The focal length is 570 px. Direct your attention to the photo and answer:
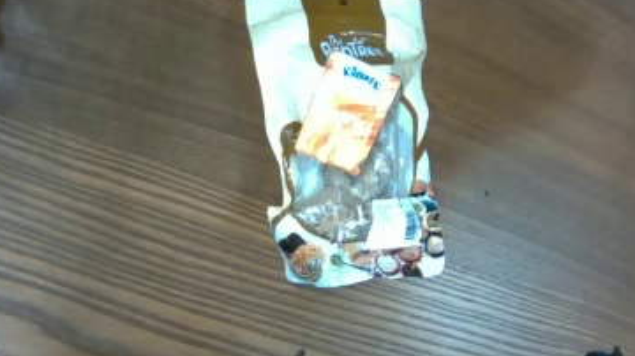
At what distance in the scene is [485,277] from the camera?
51.0 cm

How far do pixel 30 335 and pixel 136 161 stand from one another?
0.448ft

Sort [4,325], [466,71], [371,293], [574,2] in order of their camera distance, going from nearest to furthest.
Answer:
[4,325]
[371,293]
[466,71]
[574,2]

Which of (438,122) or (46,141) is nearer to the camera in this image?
(46,141)

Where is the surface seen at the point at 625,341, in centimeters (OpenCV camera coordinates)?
(30.2, 16.1, 57.2)

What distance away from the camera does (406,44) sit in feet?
1.549

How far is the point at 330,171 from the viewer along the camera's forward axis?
1.396 ft

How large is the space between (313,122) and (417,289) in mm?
172

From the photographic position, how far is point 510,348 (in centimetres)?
52.0

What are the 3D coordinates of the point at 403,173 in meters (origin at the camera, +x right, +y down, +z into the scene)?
(0.066, -0.003, 0.448)

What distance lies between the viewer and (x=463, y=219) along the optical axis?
50.0 centimetres

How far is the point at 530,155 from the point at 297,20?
9.90 inches

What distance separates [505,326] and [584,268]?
104 mm

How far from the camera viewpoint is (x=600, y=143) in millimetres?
558

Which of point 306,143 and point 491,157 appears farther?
point 491,157

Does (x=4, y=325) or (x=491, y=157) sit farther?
(x=491, y=157)

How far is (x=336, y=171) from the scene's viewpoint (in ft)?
1.399

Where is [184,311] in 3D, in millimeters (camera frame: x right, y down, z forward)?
(-97, 97, 411)

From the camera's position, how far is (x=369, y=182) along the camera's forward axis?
434mm

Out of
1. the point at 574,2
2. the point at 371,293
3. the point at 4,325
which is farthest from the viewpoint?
the point at 574,2

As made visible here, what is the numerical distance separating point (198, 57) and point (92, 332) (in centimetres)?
20.8

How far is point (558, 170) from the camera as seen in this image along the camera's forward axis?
1.767 ft

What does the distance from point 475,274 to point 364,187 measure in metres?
0.147
